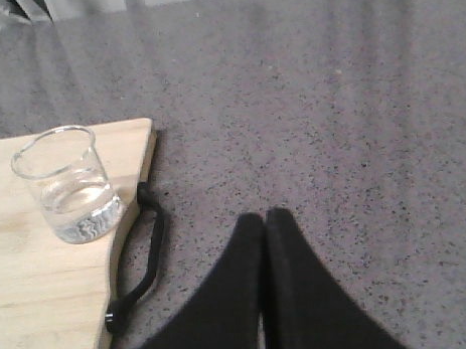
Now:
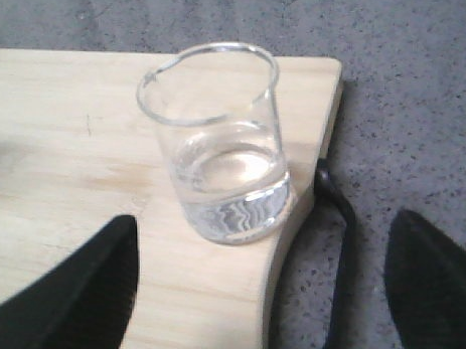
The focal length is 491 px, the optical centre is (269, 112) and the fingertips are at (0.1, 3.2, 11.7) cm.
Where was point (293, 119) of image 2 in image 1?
[119, 161]
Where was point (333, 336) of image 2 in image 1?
[150, 272]
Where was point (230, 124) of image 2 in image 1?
[72, 173]
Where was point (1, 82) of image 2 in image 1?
out of view
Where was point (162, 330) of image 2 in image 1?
[51, 293]
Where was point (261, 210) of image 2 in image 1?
[102, 219]
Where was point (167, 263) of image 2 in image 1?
[48, 262]
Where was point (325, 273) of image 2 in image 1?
[148, 245]
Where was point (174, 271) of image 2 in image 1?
[53, 265]
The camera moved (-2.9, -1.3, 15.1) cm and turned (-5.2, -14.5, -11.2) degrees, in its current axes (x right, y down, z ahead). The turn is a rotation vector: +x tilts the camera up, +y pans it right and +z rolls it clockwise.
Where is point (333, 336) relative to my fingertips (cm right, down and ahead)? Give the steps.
Same point in image 1: (150, 272)
Lens distortion: small
Without the rotation = (150, 272) rotated by (5.2, 14.5, 11.2) degrees = (254, 207)
Parallax in y = 207 − 336 = -129 px
Pixels from centre = 207 − 112 = 95 px
Depth = (focal length × move down − pixels from centre × move ahead) / parallax = (491 × (-1.3) − 95 × 15.1) / (-129) = (-638.3 − 1434.5) / (-129) = -2072.8 / (-129) = 16.1 cm
Right of the camera = (x − centre x) × depth / focal length = (333 − 269) × 16.1 / 491 = 2.1 cm
Down from the camera = (y − centre y) × depth / focal length = (336 − 112) × 16.1 / 491 = 7.3 cm
From the fingertips = (right, down, depth) − fingertips = (2.1, 7.3, 16.1) − (0.1, 3.2, 11.7) = (2.0, 4.1, 4.4) cm
Is that point where the fingertips would close? no
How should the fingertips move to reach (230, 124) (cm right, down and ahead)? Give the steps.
Same point in image 1: (72, 173)
Lens distortion: small, but the point shifts too little to triangulate reliably
Depth ≈ 15.4 cm
Right of the camera = (x − centre x) × depth / focal length = (230 − 269) × 15.4 / 491 = -1.2 cm
Down from the camera = (y − centre y) × depth / focal length = (124 − 112) × 15.4 / 491 = 0.4 cm
From the fingertips = (right, down, depth) − fingertips = (-1.2, 0.4, 15.4) − (0.1, 3.2, 11.7) = (-1.3, -2.8, 3.7) cm
Is that point where the fingertips would close? no
